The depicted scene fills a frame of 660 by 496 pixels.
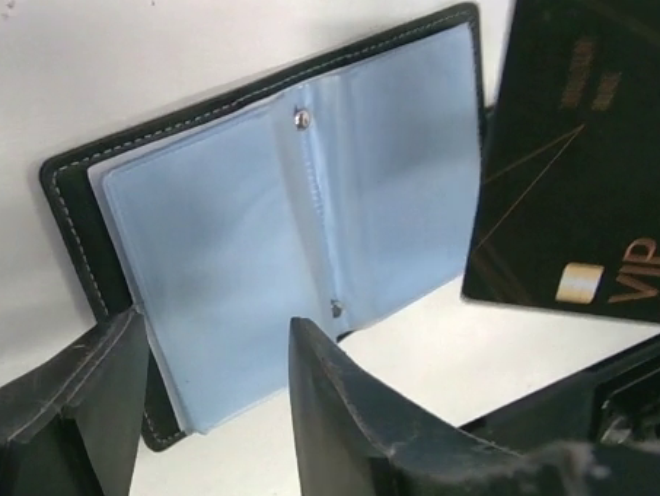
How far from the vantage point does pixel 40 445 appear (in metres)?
0.071

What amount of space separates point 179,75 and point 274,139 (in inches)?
1.35

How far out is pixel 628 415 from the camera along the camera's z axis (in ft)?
1.321

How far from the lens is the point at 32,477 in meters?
0.068

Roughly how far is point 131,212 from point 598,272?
0.116 m

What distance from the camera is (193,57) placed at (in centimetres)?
16.9

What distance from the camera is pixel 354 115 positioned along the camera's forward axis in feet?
0.667

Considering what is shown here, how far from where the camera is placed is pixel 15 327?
0.161m

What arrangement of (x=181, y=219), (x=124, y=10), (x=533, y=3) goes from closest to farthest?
1. (x=533, y=3)
2. (x=124, y=10)
3. (x=181, y=219)

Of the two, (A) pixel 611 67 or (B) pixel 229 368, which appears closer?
(A) pixel 611 67

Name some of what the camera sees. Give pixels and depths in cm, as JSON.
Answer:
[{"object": "black credit card", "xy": [628, 134], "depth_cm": 14.0}]

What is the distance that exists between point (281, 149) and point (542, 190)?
7.6 centimetres

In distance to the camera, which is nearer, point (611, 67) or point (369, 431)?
point (369, 431)

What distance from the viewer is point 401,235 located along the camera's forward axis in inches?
9.23

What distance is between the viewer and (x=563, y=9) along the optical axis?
0.428 feet

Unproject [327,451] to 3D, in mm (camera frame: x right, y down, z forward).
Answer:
(-1, 28, 88)

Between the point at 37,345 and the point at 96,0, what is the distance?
3.67 inches

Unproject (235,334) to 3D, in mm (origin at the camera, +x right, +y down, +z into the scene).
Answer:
(-31, 28, 204)
